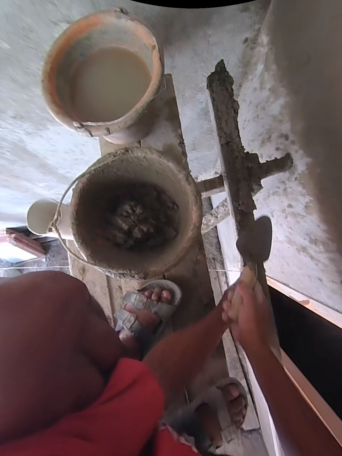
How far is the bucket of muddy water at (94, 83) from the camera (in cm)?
45.6
